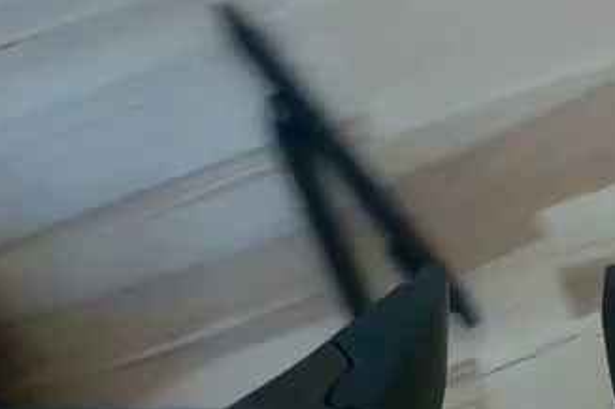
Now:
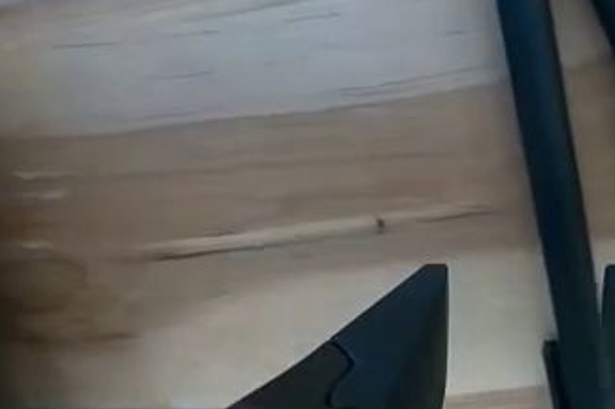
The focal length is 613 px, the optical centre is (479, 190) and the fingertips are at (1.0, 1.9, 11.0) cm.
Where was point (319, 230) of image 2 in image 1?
[230, 325]
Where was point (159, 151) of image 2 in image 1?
[118, 303]
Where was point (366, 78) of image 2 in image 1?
[227, 239]
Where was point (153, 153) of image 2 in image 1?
[115, 305]
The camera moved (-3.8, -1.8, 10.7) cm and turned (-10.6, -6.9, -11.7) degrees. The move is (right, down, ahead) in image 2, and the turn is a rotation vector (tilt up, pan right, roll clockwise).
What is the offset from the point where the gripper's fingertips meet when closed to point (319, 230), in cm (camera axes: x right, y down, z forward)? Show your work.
In image 1: (230, 325)
Lens distortion: small
With the camera's turn undone = (230, 325) rotated by (10.6, 6.9, 11.7) degrees = (306, 164)
Shift in y = 164 − 230 = -66 px
Pixels from centre = 164 − 190 = -26 px
Depth = (focal length × move down − pixels from centre × move ahead) / shift = (613 × (-1.8) − (-26) × 10.7) / (-66) = (-1103.4 − (-278.2)) / (-66) = -825.2 / (-66) = 12.5 cm
Right of the camera = (x − centre x) × depth / focal length = (319 − 479) × 12.5 / 613 = -3.3 cm
Down from the camera = (y − centre y) × depth / focal length = (230 − 190) × 12.5 / 613 = 0.8 cm
From the fingertips = (right, down, depth) − fingertips = (-3.3, 0.8, 12.5) − (1.0, 1.9, 11.0) = (-4.3, -1.1, 1.5) cm
Between the fingers? no
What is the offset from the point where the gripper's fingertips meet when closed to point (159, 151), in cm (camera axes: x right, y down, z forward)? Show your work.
In image 1: (118, 303)
Lens distortion: too large to triangulate
Estimated depth ≈ 12.7 cm
Right of the camera = (x − centre x) × depth / focal length = (159 − 479) × 12.7 / 613 = -6.6 cm
Down from the camera = (y − centre y) × depth / focal length = (151 − 190) × 12.7 / 613 = -0.8 cm
From the fingertips = (right, down, depth) − fingertips = (-6.6, -0.8, 12.7) − (1.0, 1.9, 11.0) = (-7.6, -2.7, 1.7) cm
Between the fingers? no
